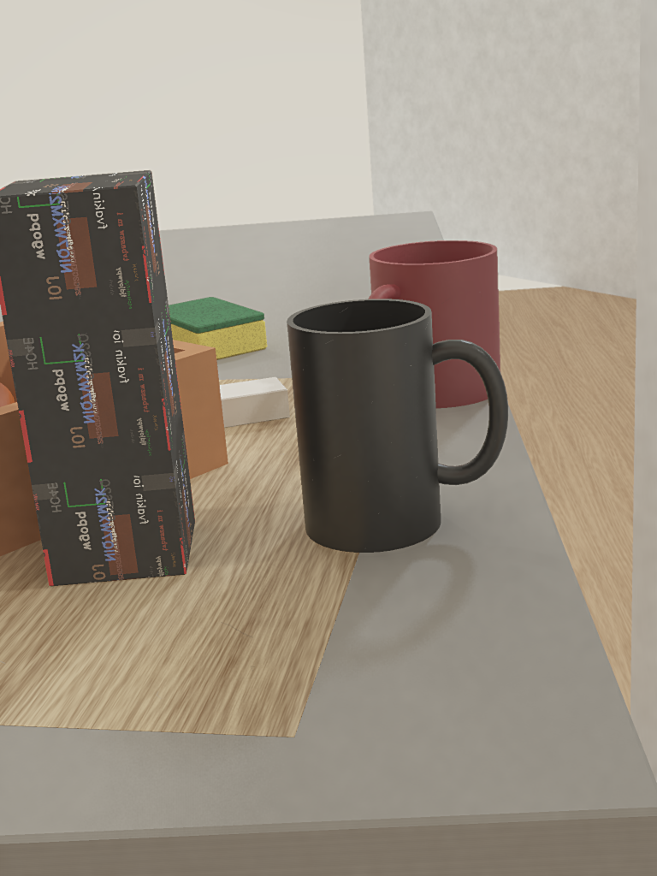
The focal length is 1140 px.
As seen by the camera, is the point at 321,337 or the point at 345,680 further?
the point at 321,337

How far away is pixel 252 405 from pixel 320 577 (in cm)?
24.9

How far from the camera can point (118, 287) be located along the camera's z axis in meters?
0.516

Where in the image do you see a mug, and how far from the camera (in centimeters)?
[378,422], 55.0 centimeters

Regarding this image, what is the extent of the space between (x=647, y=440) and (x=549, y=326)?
2889 millimetres

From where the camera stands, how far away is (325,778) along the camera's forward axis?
1.316 ft

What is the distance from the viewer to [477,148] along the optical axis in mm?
5417

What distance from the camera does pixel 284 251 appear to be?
141.9 cm

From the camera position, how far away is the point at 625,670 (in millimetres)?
2096

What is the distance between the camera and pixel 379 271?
0.775 metres

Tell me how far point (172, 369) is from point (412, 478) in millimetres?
134

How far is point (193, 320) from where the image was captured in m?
0.955

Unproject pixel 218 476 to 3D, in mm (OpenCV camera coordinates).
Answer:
(-67, 24, 691)

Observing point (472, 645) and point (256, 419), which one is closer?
point (472, 645)

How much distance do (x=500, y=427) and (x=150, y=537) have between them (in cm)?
18.4

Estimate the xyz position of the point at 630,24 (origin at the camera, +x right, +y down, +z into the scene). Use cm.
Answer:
(120.0, -164.1, 450.8)

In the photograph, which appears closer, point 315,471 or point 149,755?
point 149,755

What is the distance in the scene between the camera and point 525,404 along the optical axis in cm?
360.8
